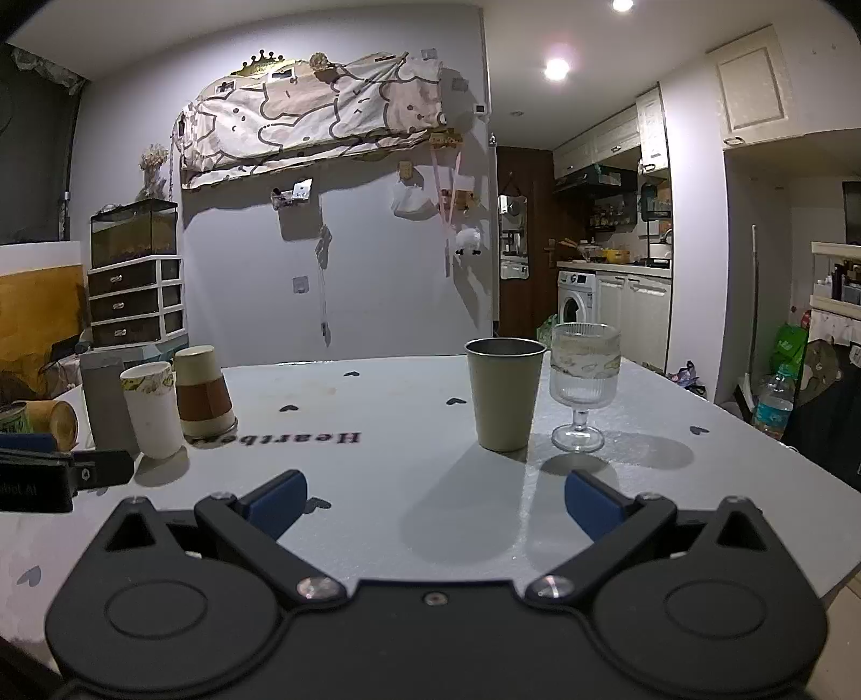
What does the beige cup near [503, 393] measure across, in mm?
65mm

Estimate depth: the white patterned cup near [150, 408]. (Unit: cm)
35.0cm

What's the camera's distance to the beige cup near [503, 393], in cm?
38.2cm

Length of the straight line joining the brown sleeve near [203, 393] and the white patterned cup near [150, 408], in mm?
83mm

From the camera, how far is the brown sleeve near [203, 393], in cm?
42.8cm

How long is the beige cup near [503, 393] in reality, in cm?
12.2cm

